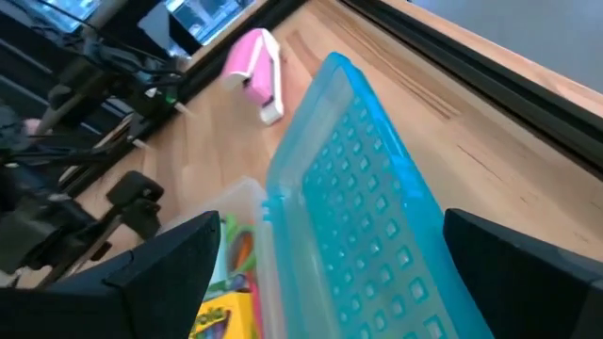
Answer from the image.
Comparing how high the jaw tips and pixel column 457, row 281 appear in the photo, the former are higher.
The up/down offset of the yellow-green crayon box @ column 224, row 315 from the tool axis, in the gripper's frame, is 13 centimeters down.
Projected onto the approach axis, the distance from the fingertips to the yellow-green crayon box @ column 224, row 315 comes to 9 centimeters.
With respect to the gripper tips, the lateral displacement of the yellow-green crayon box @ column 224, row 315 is 7 centimeters left.
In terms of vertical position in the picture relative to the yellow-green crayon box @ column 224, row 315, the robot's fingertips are further up.
